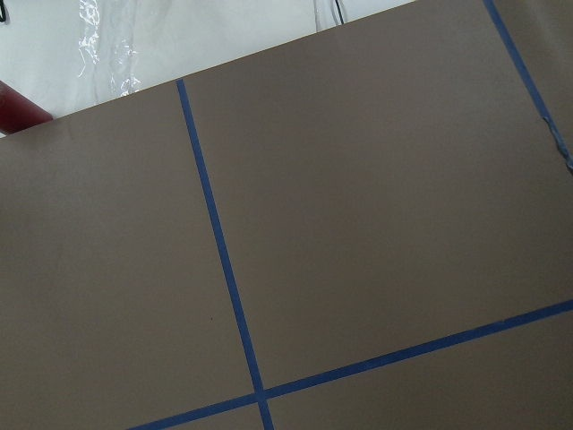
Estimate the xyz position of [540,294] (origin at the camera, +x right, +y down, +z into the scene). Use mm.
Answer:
(268, 81, 440)

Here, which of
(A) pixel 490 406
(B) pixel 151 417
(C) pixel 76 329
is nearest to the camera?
(A) pixel 490 406

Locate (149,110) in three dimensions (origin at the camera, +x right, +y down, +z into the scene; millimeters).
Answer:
(-176, -137, 535)

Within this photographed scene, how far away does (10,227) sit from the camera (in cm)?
52.4

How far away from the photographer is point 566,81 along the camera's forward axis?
484 mm

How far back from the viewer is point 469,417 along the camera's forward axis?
0.424 metres

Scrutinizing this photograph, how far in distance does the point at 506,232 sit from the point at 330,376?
248 millimetres

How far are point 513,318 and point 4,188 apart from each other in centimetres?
62.8

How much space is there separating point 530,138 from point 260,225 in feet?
1.069

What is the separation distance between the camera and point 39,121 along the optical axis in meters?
0.625

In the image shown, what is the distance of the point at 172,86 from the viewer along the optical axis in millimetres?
539

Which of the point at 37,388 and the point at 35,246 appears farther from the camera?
the point at 35,246

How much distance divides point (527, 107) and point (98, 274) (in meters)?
0.543

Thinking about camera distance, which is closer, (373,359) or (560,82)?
(373,359)

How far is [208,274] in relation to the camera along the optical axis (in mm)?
484

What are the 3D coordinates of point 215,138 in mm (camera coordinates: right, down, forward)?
(-89, -98, 518)

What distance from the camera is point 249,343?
463 mm

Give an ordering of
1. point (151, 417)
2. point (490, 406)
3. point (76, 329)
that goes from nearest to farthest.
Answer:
point (490, 406) → point (151, 417) → point (76, 329)

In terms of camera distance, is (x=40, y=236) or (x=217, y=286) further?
(x=40, y=236)

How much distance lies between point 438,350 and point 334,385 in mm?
116

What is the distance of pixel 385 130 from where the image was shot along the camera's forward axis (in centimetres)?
49.6

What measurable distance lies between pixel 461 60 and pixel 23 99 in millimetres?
600

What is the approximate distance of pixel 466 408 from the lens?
426 mm
